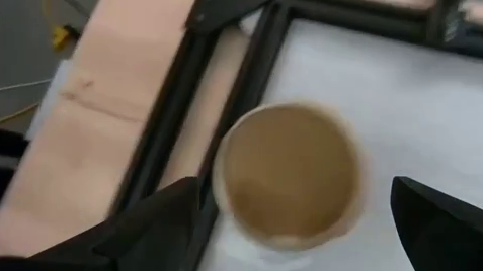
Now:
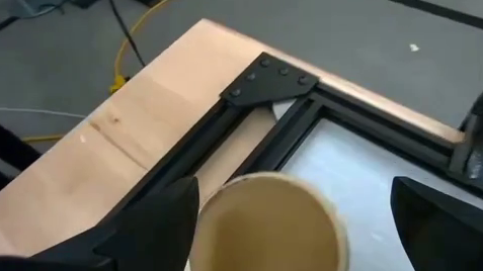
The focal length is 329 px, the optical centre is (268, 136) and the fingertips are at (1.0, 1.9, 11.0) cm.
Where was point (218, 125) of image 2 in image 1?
[193, 59]
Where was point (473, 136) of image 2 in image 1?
out of view
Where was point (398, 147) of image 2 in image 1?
[372, 27]
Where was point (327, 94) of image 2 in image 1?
out of view
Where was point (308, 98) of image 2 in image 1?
[273, 4]
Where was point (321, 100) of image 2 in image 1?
[287, 2]
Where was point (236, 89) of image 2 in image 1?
[199, 15]
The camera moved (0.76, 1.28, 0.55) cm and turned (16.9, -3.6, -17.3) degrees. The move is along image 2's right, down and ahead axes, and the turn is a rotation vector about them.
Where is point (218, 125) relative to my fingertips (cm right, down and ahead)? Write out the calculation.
Same point in image 1: (193, 59)
Lens distortion: small
Corrected for the turn = (193, 59) rotated by (-16.9, 3.6, 17.3) degrees = (227, 141)
Parallax in y = 141 - 125 = 16 px
Pixels from centre = 141 - 136 = 5 px
Depth = (focal length * move down - pixels from centre * move ahead) / parallax = (329 * 1.28 - 5 * 0.55) / 16 = (421.12 - 2.75) / 16 = 418.37 / 16 = 26.1 cm
Right of the camera = (x - centre x) * depth / focal length = (218 - 268) * 26.1 / 329 = -4.0 cm
Down from the camera = (y - centre y) * depth / focal length = (125 - 136) * 26.1 / 329 = -0.9 cm
Offset = (right, down, depth) - fingertips = (-4.0, -0.9, 26.1) - (1.0, 1.9, 11.0) = (-5.0, -2.8, 15.1) cm
Between the fingers? no
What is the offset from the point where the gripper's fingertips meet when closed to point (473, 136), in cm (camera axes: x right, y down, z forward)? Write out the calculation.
Same point in image 1: out of view, so can't triangulate
Estimated depth ~ 21.4 cm
Right of the camera = (x - centre x) * depth / focal length = (473 - 268) * 21.4 / 329 = 13.3 cm
Down from the camera = (y - centre y) * depth / focal length = (136 - 136) * 21.4 / 329 = 0.0 cm
Offset = (right, down, depth) - fingertips = (13.3, 0.0, 21.4) - (1.0, 1.9, 11.0) = (12.3, -1.9, 10.4) cm
Between the fingers? no
